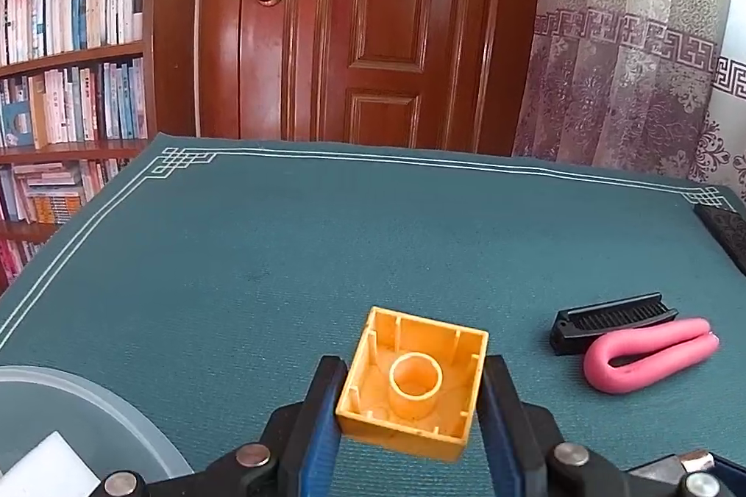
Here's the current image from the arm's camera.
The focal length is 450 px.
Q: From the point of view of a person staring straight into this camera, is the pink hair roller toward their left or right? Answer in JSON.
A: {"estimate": "left"}
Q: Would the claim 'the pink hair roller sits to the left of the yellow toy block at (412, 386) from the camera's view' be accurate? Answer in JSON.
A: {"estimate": "no"}
